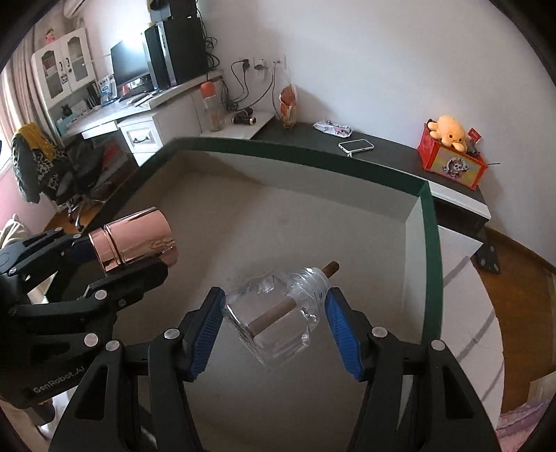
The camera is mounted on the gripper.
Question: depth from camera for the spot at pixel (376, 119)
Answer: 0.842 meters.

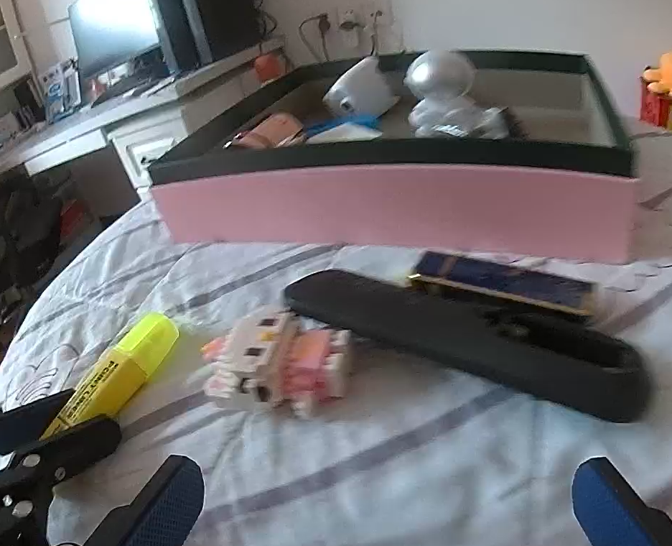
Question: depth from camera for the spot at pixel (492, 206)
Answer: 0.190 meters.

